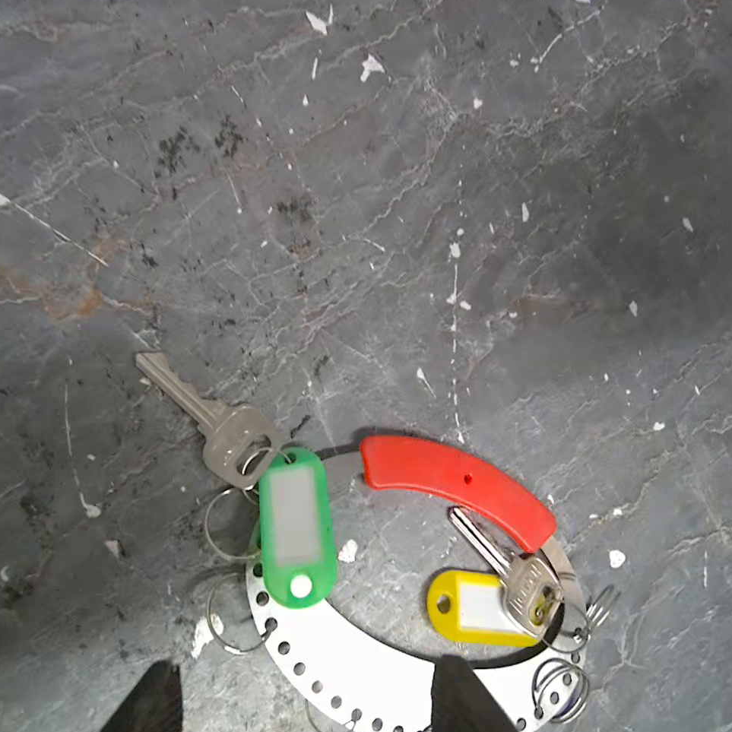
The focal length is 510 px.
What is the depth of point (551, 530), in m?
0.192
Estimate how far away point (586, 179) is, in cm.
21.7
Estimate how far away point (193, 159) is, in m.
0.175
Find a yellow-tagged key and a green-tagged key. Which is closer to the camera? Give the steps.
Yellow-tagged key: at (463, 596), depth ~ 18.2 cm
Green-tagged key: at (301, 565), depth ~ 14.9 cm
Compare the depths: 14.9 < 18.2
Closer to the camera: green-tagged key
